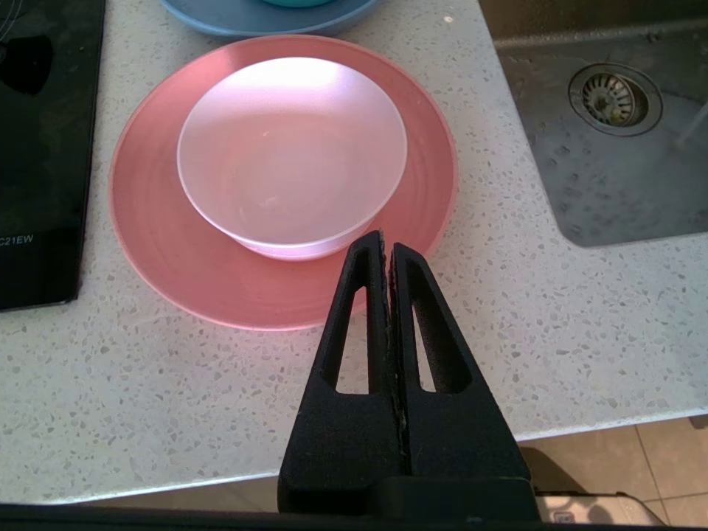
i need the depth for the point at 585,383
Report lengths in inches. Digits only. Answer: 9.9
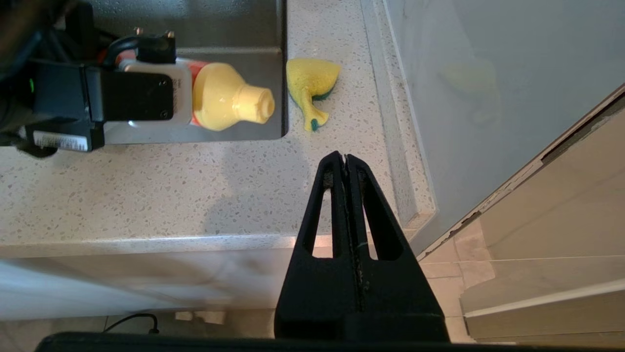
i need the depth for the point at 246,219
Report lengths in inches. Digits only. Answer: 11.3
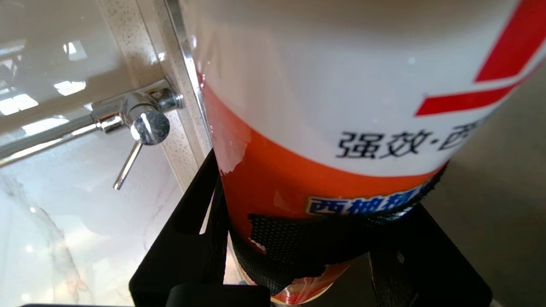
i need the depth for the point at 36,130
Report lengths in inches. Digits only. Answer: 15.7
